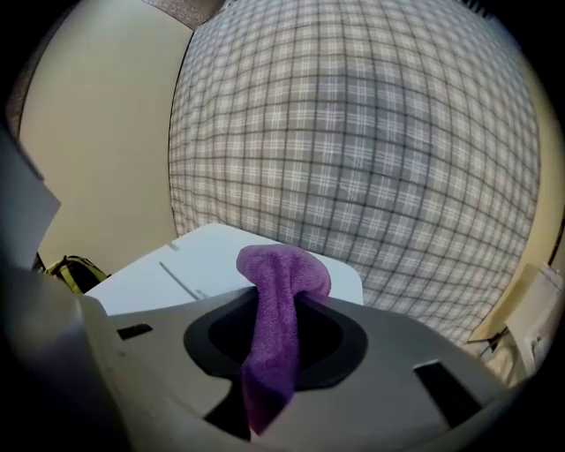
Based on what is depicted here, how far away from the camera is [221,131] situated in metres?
0.402

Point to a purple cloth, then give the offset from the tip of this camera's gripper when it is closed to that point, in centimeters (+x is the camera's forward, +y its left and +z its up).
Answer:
[284, 267], offset (-0.6, -0.8, 2.0)

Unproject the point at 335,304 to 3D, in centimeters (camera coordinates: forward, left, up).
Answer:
(7.3, -3.2, -4.9)

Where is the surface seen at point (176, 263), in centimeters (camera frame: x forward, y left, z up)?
(21.1, 20.6, -7.4)

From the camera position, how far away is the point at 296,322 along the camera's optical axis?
8.4 centimetres

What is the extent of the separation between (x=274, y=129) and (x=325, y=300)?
41.6 cm

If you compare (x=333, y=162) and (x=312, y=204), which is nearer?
(x=333, y=162)

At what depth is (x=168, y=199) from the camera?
73.1cm

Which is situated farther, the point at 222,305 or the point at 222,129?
the point at 222,129

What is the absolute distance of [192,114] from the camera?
1.481 feet

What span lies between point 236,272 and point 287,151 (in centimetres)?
32.5

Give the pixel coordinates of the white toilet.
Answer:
[181,274]

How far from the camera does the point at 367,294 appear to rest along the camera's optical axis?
1.233ft

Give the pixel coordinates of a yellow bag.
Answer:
[73,267]

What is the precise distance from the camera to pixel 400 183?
10.07 inches

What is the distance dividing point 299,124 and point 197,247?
39.6 cm

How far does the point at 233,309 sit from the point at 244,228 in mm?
436

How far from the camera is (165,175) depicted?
0.671 meters

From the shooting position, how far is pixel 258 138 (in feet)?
1.187

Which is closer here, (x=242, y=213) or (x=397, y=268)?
(x=397, y=268)

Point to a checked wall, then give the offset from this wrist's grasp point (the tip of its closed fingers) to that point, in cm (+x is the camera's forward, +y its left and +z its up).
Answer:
(353, 133), offset (15.6, -17.8, 27.5)
